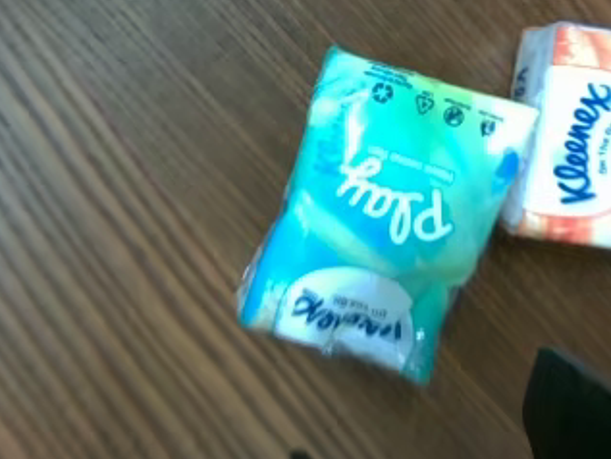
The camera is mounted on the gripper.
How long does the teal packet located at column 417, row 143 measure from end to end in mm? Answer in JSON.
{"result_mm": 67}
For a two-finger grasp, how wide is the teal packet located at column 417, row 143 in mm? Answer in JSON.
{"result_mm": 47}
Let me know the depth of the teal packet located at column 417, row 143. [mm] Answer in JSON.
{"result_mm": 140}
